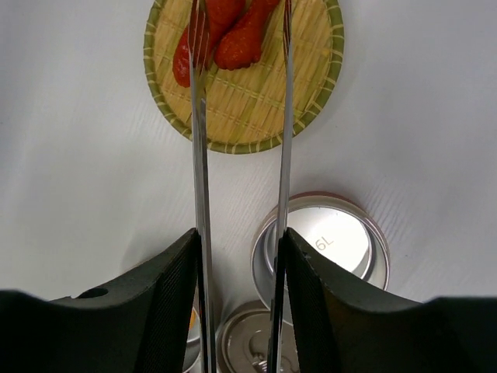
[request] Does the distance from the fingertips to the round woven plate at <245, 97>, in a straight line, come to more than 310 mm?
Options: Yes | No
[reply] No
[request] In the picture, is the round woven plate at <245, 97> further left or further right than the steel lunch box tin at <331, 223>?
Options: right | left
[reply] left
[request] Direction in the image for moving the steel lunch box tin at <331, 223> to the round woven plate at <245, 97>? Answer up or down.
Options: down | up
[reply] up
